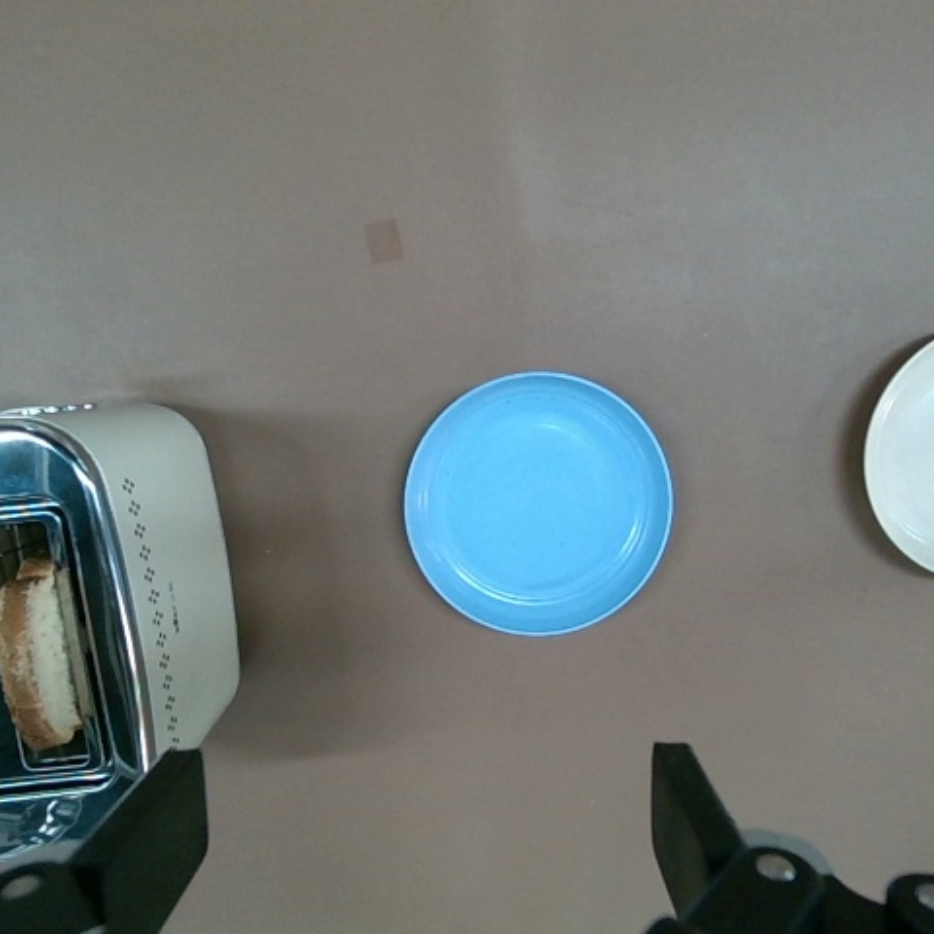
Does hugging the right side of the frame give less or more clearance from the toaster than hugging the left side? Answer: More
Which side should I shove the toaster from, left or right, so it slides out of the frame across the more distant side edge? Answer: Left
